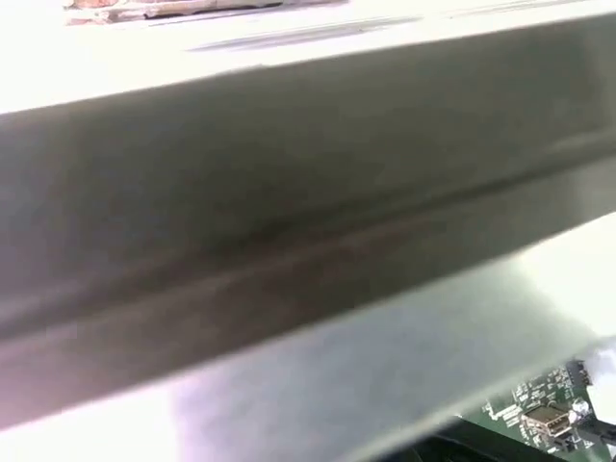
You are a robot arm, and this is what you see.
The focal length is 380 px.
Pixel column 590, row 392 — depth in cm? Roughly is fine.
Around 20 cm.
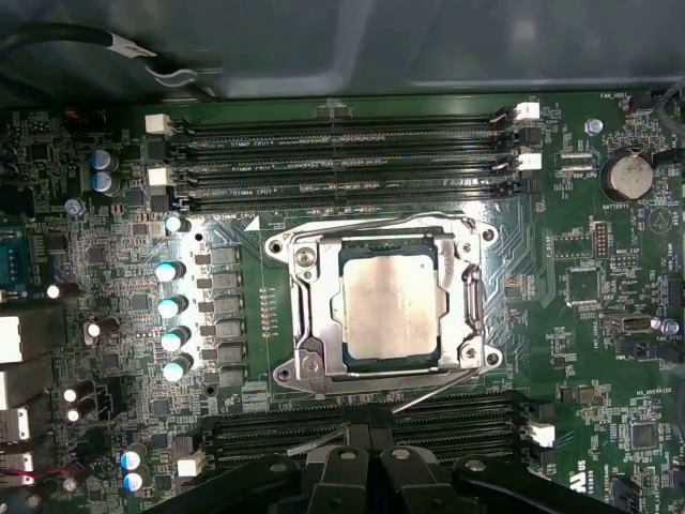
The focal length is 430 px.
Pixel column 454, row 422 — depth in cm? Roughly is fine.
Around 19 cm.
